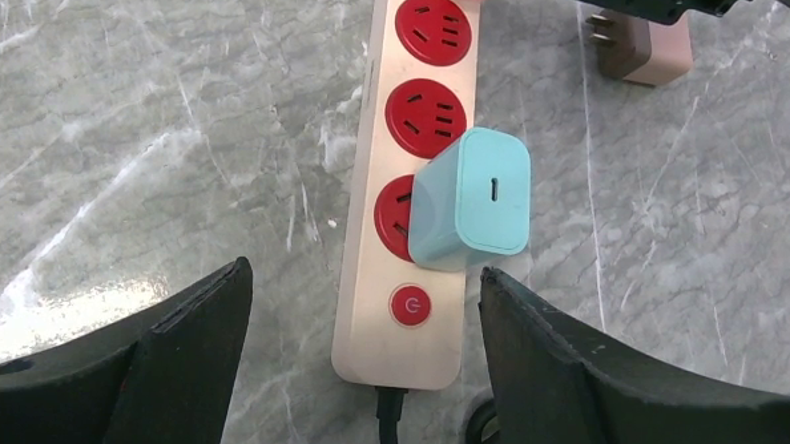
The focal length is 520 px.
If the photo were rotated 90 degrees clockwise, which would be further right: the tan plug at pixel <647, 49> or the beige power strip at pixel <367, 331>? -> the tan plug
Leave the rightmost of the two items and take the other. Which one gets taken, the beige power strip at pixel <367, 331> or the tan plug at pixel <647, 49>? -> the beige power strip
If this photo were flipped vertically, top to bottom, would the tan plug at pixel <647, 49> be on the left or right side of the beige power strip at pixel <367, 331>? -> right
